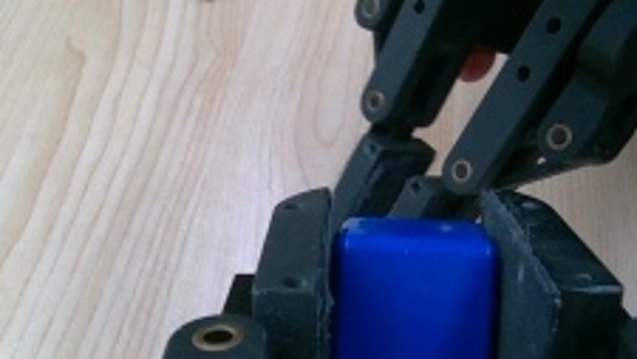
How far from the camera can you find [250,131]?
245mm

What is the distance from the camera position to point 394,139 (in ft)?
0.50

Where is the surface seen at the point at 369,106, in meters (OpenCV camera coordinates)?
(0.013, -0.018, 0.153)

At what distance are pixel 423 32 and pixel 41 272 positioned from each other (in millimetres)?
163

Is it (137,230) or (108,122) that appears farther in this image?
(108,122)

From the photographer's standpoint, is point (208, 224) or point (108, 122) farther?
point (108, 122)

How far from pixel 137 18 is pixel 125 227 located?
4.47 inches

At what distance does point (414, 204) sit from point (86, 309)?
13.1 cm

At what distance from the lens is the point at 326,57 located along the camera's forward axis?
0.26m

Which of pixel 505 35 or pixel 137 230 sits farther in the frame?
pixel 137 230

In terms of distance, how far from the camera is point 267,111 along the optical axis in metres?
0.25

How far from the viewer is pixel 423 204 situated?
137 mm

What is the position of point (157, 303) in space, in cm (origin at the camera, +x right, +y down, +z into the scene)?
(-5.5, 4.2, 20.8)

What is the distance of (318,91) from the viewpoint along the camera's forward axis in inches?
9.87

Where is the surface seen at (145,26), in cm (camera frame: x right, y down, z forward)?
(-7.8, -6.9, 29.0)

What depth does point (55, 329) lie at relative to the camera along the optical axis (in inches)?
8.22

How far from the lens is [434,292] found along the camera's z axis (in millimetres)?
77

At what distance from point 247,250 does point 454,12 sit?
0.361 feet

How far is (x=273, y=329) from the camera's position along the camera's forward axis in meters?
0.07

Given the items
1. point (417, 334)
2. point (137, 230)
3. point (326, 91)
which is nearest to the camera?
point (417, 334)

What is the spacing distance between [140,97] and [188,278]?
9.2cm

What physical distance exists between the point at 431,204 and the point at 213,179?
11.7 cm

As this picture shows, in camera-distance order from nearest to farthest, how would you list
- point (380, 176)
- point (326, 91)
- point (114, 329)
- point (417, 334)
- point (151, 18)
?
point (417, 334) → point (380, 176) → point (114, 329) → point (326, 91) → point (151, 18)
